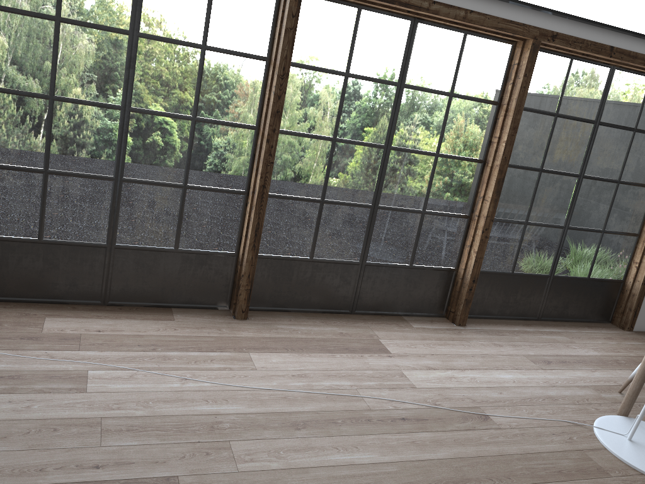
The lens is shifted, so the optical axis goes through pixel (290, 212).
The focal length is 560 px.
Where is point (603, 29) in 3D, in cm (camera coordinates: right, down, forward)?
(224, -131, 400)

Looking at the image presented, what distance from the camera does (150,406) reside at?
264 centimetres

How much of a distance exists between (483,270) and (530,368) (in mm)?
893

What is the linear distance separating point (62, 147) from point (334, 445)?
224 centimetres

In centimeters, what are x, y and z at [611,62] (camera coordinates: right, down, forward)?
(242, -113, 419)

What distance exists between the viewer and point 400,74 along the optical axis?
3779 millimetres

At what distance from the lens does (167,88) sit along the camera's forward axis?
3359 mm

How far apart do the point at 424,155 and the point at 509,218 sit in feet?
3.14

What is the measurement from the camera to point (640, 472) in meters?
2.81

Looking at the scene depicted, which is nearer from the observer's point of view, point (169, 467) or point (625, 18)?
point (169, 467)

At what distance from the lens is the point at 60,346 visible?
3.01 meters

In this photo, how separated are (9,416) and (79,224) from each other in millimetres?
1303

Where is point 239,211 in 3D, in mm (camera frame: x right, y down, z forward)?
(-338, -5, 3704)

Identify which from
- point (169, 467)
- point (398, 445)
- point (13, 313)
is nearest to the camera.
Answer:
point (169, 467)

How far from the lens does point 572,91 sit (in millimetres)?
4244

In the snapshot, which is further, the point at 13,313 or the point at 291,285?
the point at 291,285

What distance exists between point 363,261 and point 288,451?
1.83m

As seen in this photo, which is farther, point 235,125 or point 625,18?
point 625,18

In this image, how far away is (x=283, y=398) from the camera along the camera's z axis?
9.53ft

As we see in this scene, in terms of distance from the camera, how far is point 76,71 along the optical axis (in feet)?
10.4

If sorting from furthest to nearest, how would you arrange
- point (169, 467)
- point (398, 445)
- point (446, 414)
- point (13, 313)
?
point (13, 313)
point (446, 414)
point (398, 445)
point (169, 467)

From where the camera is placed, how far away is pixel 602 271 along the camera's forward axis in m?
4.84

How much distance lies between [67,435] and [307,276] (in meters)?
2.01
